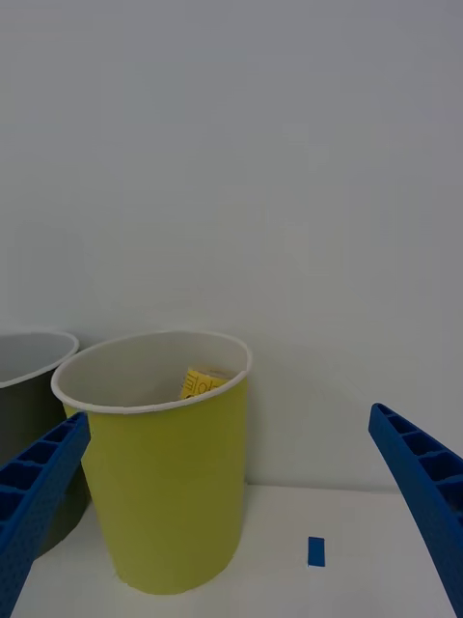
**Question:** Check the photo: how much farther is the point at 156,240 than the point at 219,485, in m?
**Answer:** 0.086 meters

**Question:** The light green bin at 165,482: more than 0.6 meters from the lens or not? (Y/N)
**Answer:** N

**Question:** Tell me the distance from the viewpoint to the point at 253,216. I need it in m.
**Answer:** 0.427 meters

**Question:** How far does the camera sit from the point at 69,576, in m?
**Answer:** 0.411 meters

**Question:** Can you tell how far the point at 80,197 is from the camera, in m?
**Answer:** 0.454 meters

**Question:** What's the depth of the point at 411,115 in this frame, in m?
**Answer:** 0.373 meters

